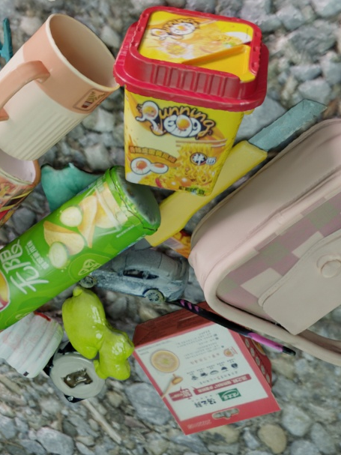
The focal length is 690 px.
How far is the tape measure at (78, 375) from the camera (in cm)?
77.5
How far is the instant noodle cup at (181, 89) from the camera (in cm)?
56.7
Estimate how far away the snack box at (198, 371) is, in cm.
72.4
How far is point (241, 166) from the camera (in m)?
0.619
